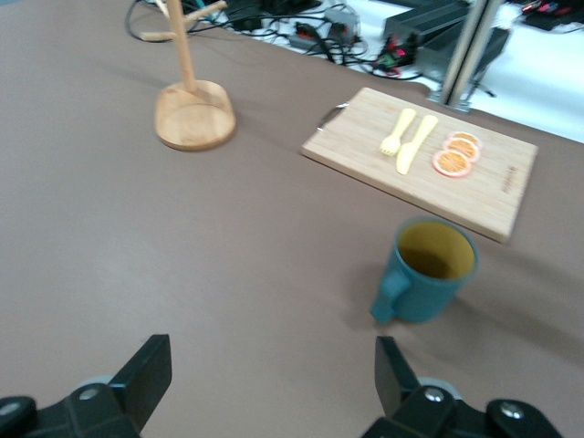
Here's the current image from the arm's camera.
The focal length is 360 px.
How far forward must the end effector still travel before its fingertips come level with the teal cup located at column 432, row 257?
Approximately 0.245m.

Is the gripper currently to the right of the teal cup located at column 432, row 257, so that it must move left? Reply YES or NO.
NO

